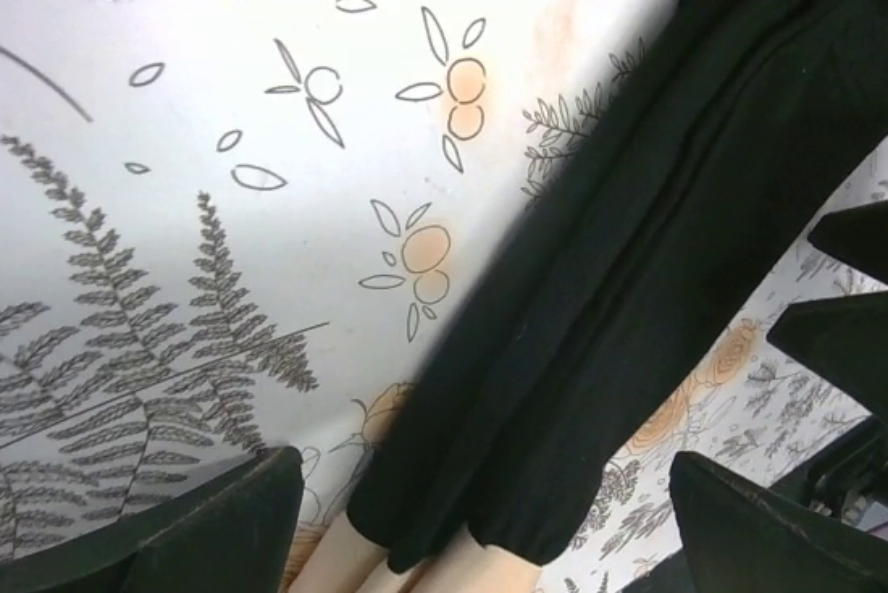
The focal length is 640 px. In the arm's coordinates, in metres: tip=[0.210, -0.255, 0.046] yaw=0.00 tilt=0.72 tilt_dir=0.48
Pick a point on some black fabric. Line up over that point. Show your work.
Black fabric: pixel (759, 96)
Going straight down, the gripper lands at: (433, 422)
Error right in the picture ≈ 0.087 m
Error up in the picture ≈ 0.073 m
Picture right, in the arm's axes = (cos(yaw), sin(yaw)) = (cos(0.00), sin(0.00)) = (1.000, 0.000)
Picture up, in the arm's axes = (-sin(yaw), cos(yaw)) = (0.000, 1.000)
Move = error right × picture right + error up × picture up = 0.087 × (1.000, 0.000) + 0.073 × (0.000, 1.000) = (0.087, 0.073) m
Goal = tip + move = (0.210, -0.255) + (0.087, 0.073) = (0.297, -0.182) m
Distance to move = √(0.087² + 0.073²) = 0.114 m
Lined up already (within 0.02 m)? 0.114 ≥ 0.02, so no
